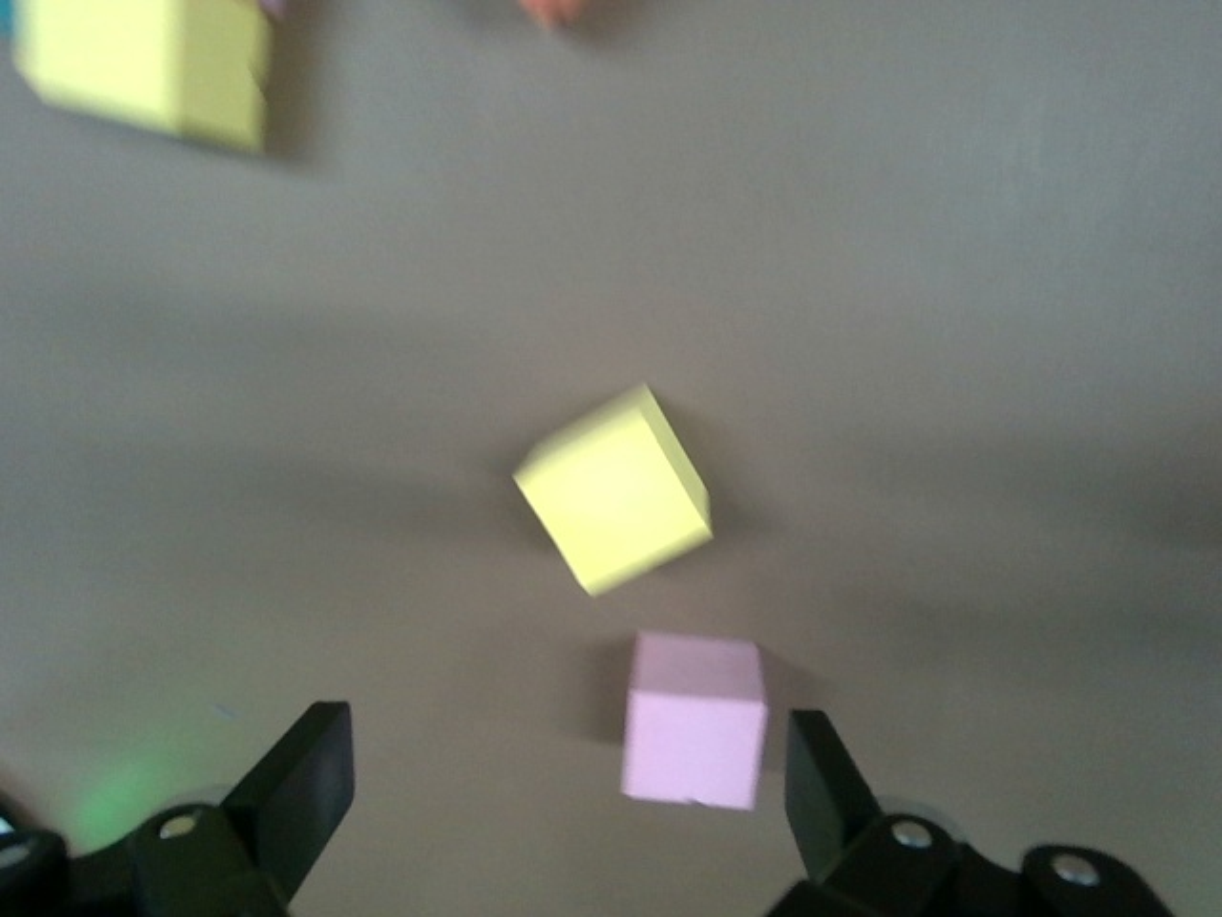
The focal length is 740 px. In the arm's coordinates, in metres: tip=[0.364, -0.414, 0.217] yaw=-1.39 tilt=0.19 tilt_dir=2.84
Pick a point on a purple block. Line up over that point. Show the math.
Purple block: at (697, 705)
Spot straight below the gripper: (626, 513)
Gap right in the picture ≈ 0.032 m
Gap up in the picture ≈ -0.094 m
Picture right, in the arm's axes = (cos(yaw), sin(yaw)) = (cos(-1.39), sin(-1.39)) = (0.180, -0.984)
Picture up, in the arm's axes = (-sin(yaw), cos(yaw)) = (0.984, 0.180)
Move = gap right × picture right + gap up × picture up = 0.032 × (0.180, -0.984) + (-0.094) × (0.984, 0.180) = (-0.087, -0.048) m
New position = tip + move = (0.364, -0.414) + (-0.087, -0.048) = (0.277, -0.462) m
Distance to move = √((-0.087)² + (-0.048)²) = 0.099 m
Lined up to begin with (within 0.02 m)? 0.099 ≥ 0.02, so no
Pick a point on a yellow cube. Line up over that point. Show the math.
Yellow cube: at (613, 486)
Spot straight below the gripper: (626, 513)
Gap right in the picture ≈ -0.006 m
Gap up in the picture ≈ 0.013 m
Picture right, in the arm's axes = (cos(yaw), sin(yaw)) = (cos(-1.39), sin(-1.39)) = (0.180, -0.984)
Picture up, in the arm's axes = (-sin(yaw), cos(yaw)) = (0.984, 0.180)
Move = gap right × picture right + gap up × picture up = -0.006 × (0.180, -0.984) + 0.013 × (0.984, 0.180) = (0.012, 0.008) m
New position = tip + move = (0.364, -0.414) + (0.012, 0.008) = (0.376, -0.406) m
Distance to move = √(0.012² + 0.008²) = 0.014 m
Lined up to begin with (within 0.02 m)? 0.014 < 0.02, so yes
